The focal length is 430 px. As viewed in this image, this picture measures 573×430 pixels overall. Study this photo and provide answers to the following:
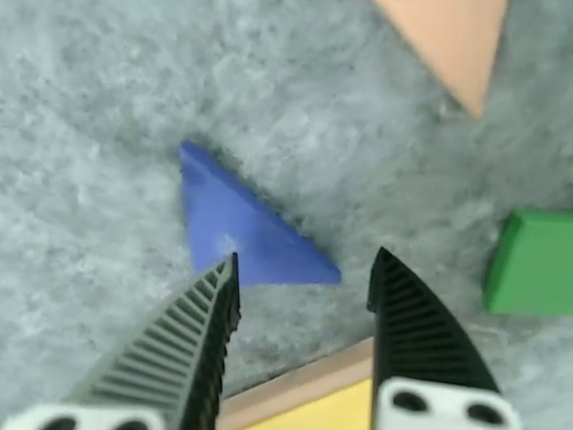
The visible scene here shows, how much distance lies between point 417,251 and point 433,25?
70 mm

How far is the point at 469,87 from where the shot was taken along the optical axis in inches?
4.79

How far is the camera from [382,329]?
96mm

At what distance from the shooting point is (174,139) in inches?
5.07

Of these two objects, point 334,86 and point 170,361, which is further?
point 334,86

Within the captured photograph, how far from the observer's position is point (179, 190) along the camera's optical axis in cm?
13.6

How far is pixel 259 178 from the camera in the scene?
0.134 m

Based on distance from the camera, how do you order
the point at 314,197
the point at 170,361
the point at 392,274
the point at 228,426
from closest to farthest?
the point at 170,361, the point at 392,274, the point at 314,197, the point at 228,426

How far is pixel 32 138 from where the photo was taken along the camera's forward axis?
12.8cm

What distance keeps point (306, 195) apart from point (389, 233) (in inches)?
1.22

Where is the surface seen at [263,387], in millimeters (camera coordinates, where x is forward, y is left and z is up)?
(171, 9, -69)

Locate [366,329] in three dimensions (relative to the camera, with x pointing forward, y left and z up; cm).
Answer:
(16.0, -3.0, -4.3)

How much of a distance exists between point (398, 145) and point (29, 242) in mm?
124

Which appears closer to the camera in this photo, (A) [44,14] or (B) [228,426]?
(A) [44,14]

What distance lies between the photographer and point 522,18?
4.59 inches

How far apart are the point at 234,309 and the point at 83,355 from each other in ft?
0.271

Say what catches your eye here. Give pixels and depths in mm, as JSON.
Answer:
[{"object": "dark blue triangle", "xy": [241, 229], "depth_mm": 135}, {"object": "tan triangle", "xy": [445, 35], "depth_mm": 112}, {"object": "green square", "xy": [540, 262], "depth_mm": 139}]

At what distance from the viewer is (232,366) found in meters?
0.166
